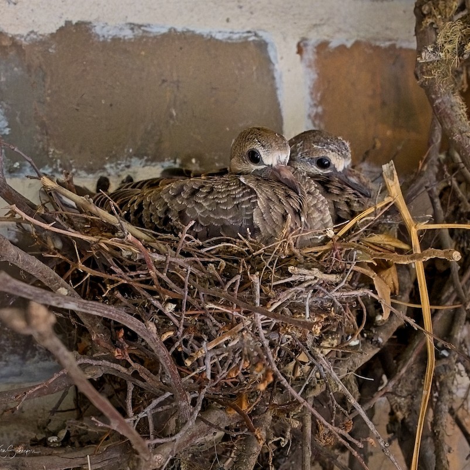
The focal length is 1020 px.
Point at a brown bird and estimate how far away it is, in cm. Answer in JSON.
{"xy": [225, 195], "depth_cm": 69.2}
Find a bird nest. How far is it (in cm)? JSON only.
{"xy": [216, 312], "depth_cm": 63.0}
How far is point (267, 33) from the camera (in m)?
0.822
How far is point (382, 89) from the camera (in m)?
0.869
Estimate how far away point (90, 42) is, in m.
0.768
